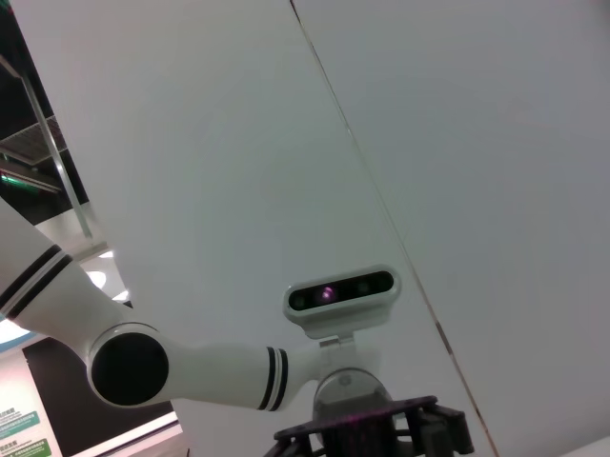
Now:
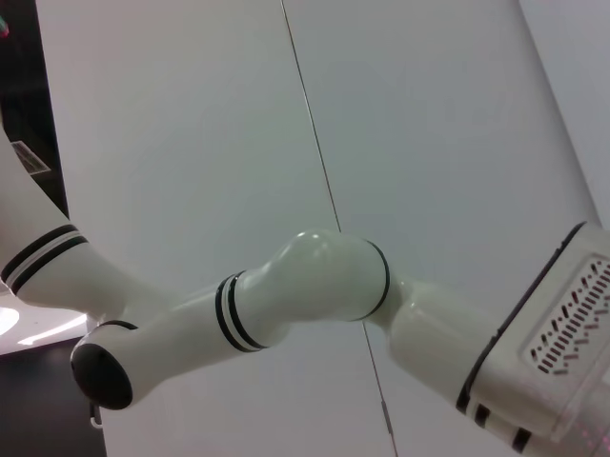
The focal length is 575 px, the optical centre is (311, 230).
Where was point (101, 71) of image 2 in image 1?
[82, 42]
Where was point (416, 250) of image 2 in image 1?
[451, 165]
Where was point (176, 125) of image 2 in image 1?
[170, 82]
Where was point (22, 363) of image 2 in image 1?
hidden
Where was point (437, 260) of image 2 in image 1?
[476, 170]
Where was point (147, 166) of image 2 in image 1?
[151, 133]
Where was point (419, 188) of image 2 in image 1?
[443, 95]
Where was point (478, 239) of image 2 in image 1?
[519, 138]
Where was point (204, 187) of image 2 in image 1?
[213, 143]
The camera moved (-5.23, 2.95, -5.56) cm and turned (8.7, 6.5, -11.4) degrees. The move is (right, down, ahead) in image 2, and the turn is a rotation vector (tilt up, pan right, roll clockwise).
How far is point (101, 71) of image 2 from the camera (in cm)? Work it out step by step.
In image 1: (82, 42)
Lens distortion: small
Without the rotation = (82, 42) rotated by (-8.7, -6.5, 11.4) degrees = (49, 80)
Shift in x = 49 − 101 = -52 px
Pixels from centre = 49 − 311 = -262 px
Depth = (focal length × move right − pixels from centre × move ahead) / shift = (575 × (-5.23) − (-262) × (-5.56)) / (-52) = (-3007.25 − 1456.72) / (-52) = -4463.97 / (-52) = 85.8 cm
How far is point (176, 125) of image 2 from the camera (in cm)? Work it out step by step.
In image 1: (170, 82)
Lens distortion: small
Without the rotation = (170, 82) rotated by (-8.7, -6.5, 11.4) degrees = (128, 137)
Shift in x = 128 − 176 = -48 px
Pixels from centre = 128 − 311 = -183 px
Depth = (focal length × move right − pixels from centre × move ahead) / shift = (575 × (-5.23) − (-183) × (-5.56)) / (-48) = (-3007.25 − 1017.48) / (-48) = -4024.73 / (-48) = 83.8 cm
